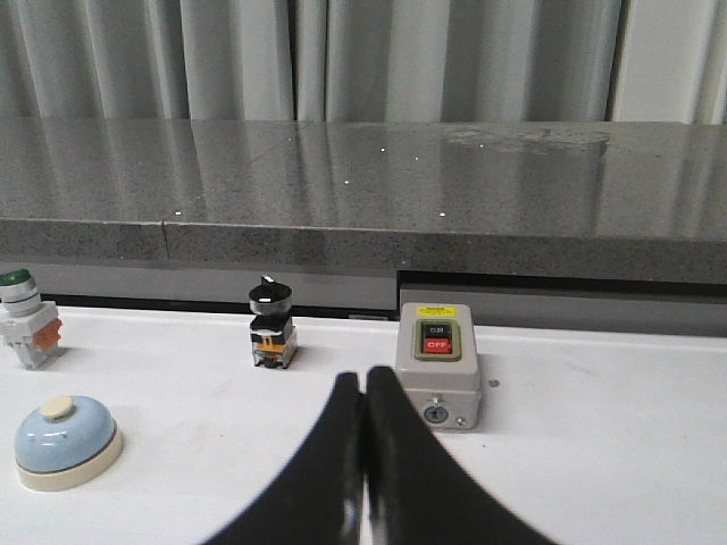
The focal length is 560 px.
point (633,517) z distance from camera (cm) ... 33
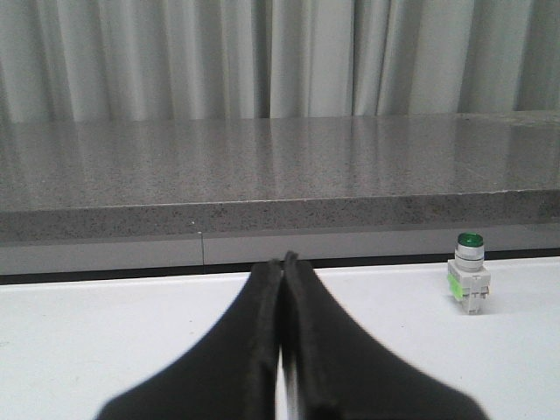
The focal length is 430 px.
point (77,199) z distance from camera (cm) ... 53
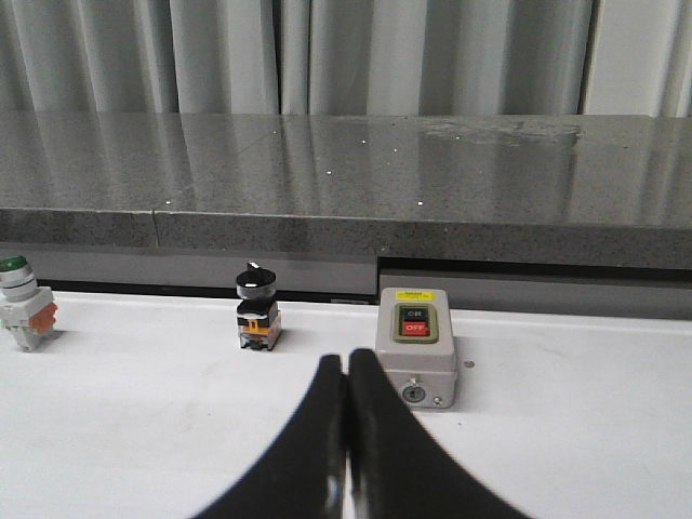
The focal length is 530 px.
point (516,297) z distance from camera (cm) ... 52
